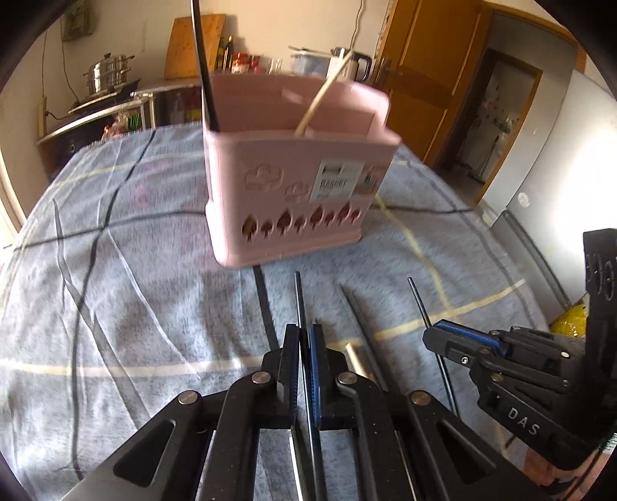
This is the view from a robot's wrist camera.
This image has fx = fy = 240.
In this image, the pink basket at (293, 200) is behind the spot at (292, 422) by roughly 10 cm.
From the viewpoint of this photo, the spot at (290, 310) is 17 cm away.
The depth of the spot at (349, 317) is 18 cm.
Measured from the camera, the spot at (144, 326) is 14 cm away.
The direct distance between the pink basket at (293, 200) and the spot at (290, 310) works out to 8 cm.
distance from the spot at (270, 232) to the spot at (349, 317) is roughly 9 cm
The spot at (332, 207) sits 19 cm from the camera.
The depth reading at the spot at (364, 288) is 20 cm.
